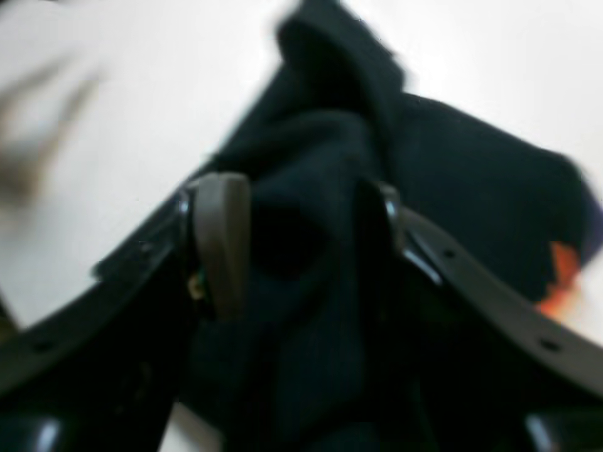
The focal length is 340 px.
Question: Depth-wise, the surface at <138, 137> or the surface at <118, 29>: which comes first?
Answer: surface at <138, 137>

Question: How far is the surface at <141, 137> from the surface at <118, 29> in m?
Answer: 0.123

Question: Estimate, in the real 3D scene, the distance from the surface at <118, 86> to the surface at <3, 198>. [m]
Answer: 0.124

Question: is the surface at <3, 198> closer than 0.6 meters to the camera
Yes or no?
Answer: Yes

Question: From this vantage point, how far off is the surface at <61, 292> in m?
Answer: 0.231

Question: Tell me how far it is between the surface at <61, 292> and the surface at <127, 97>. [m]
Answer: 0.159

Question: Depth to the surface at <141, 137>, please. [m]
Answer: 0.265

Question: Camera distance of the surface at <118, 86> in m?
Answer: 0.285

